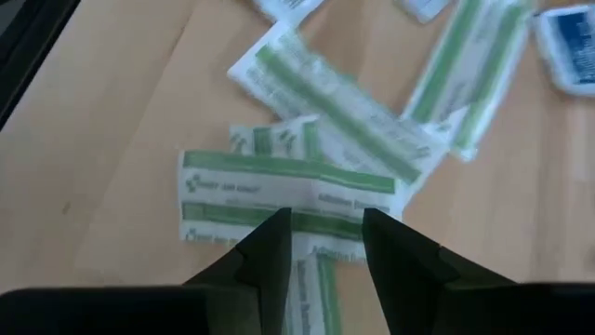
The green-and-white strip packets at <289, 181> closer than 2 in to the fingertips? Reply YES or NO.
YES
